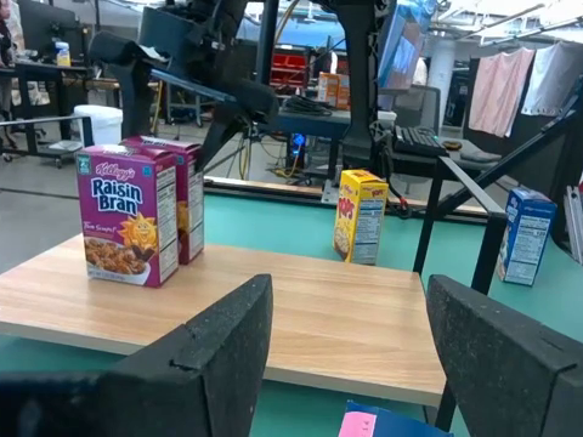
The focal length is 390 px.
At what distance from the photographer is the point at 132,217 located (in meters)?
0.357

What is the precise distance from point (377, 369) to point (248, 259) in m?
0.209

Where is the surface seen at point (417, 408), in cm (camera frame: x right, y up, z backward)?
(9.6, -14.5, -29.1)

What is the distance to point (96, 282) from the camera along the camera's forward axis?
0.378 m

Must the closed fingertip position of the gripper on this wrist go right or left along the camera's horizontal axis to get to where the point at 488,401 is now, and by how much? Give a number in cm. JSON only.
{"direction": "right", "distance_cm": 2.1}

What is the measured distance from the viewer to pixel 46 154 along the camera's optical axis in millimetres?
3395

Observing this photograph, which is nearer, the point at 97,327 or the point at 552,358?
the point at 552,358

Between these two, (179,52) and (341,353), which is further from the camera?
(179,52)

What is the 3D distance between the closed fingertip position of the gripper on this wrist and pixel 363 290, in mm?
292

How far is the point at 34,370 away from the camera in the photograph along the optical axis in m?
0.328

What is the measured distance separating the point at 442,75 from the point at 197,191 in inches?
120.34

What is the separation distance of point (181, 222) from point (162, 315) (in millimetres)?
100

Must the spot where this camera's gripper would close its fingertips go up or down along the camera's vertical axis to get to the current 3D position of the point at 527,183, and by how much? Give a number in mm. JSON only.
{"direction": "up", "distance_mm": 81}

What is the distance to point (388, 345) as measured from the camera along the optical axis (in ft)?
0.997

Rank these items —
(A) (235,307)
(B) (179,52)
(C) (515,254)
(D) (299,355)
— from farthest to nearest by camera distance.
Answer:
(C) (515,254) → (B) (179,52) → (D) (299,355) → (A) (235,307)

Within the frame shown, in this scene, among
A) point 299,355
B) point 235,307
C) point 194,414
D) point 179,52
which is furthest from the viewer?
point 179,52

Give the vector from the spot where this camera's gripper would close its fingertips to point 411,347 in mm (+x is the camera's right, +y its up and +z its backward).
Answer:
(77, -81, -193)

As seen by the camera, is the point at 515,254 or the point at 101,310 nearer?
the point at 101,310

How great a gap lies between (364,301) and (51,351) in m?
0.280

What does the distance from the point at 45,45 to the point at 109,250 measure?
3707 mm

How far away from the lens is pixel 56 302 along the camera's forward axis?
0.343 meters

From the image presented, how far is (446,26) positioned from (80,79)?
2887 mm

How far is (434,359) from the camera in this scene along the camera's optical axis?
287 mm

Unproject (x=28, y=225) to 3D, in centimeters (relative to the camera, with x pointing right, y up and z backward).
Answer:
(-145.5, -3.8, -225.6)

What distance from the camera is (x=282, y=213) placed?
0.697 metres

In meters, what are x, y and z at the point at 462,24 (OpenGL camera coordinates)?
(1.275, 1.447, -2.858)

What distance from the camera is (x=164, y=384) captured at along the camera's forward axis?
48mm
